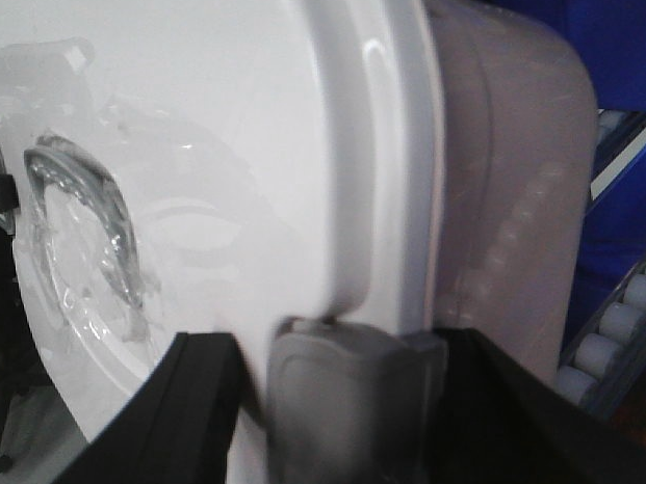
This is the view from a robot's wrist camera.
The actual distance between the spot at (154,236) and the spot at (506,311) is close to 9 centimeters.
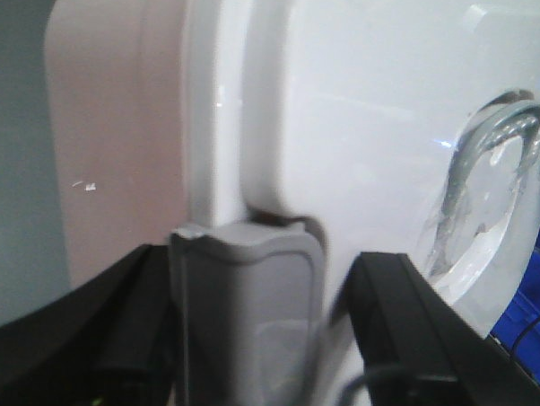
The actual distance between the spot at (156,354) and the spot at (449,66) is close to 12 centimeters.
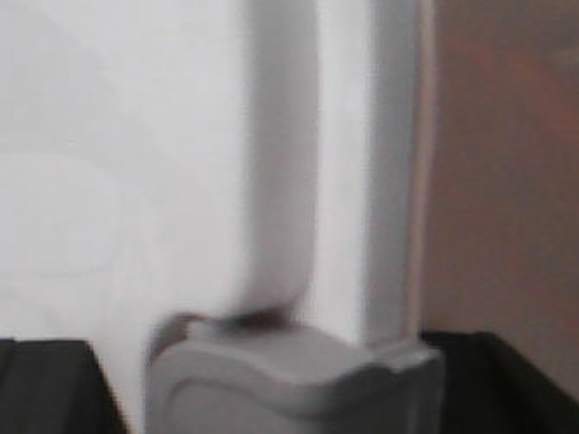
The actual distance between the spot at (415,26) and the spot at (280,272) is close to 3 centimeters.
